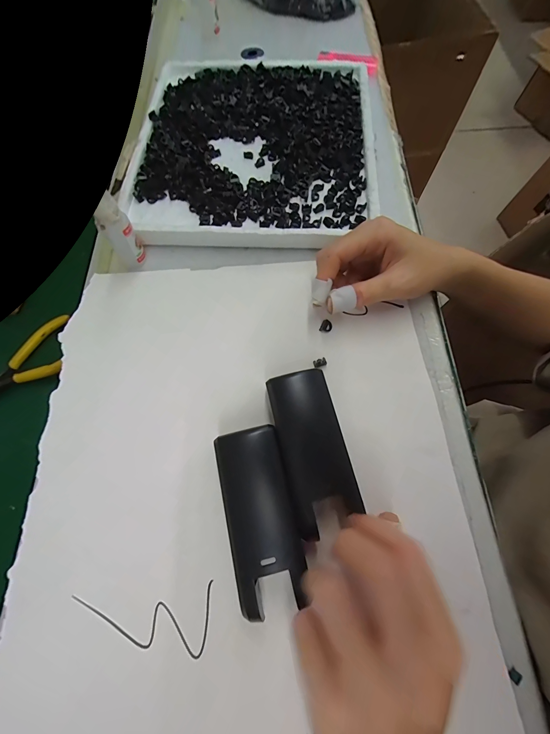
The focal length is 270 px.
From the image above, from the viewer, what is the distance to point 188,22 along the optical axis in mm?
416

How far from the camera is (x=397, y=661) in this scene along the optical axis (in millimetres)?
105

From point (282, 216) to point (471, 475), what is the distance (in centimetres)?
26.9

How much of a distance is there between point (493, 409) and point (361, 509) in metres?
0.291

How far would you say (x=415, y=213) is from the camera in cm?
28.8

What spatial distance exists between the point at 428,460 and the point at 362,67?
455 millimetres

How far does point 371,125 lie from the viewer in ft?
0.974

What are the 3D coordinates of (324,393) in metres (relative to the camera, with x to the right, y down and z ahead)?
(0.035, 0.019, 0.195)

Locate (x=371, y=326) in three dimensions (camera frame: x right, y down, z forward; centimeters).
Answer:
(8.5, -3.6, 24.0)

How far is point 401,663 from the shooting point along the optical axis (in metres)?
0.105

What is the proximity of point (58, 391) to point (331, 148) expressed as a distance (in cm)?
34.3

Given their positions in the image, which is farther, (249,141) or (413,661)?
(249,141)

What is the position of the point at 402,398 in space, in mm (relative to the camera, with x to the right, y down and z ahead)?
(103, 25, 219)

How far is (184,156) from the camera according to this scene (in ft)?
0.922

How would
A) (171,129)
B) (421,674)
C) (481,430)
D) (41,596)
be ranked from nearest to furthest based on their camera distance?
1. (421,674)
2. (41,596)
3. (171,129)
4. (481,430)

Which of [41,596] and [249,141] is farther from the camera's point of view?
[249,141]

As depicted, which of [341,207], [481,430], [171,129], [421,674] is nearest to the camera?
[421,674]

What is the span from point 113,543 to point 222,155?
373 mm

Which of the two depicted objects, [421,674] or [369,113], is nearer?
[421,674]

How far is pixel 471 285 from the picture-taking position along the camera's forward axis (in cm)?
23.6

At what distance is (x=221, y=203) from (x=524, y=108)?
1747 millimetres

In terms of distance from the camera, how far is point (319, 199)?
10.69 inches

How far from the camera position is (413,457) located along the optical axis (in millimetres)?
202
